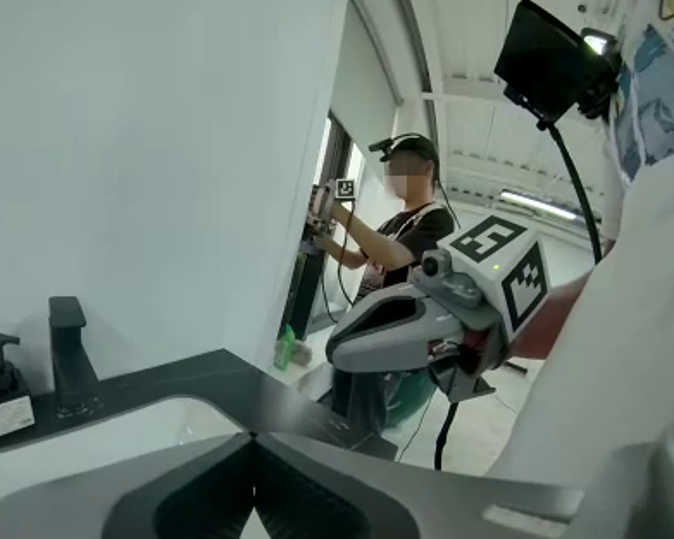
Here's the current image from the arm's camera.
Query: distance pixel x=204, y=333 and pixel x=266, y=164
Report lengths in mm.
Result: 453
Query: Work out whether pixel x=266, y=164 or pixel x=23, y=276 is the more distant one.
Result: pixel x=266, y=164
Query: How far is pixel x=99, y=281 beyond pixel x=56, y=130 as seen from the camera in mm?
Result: 97
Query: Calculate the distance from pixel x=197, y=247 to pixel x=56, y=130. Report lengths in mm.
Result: 330
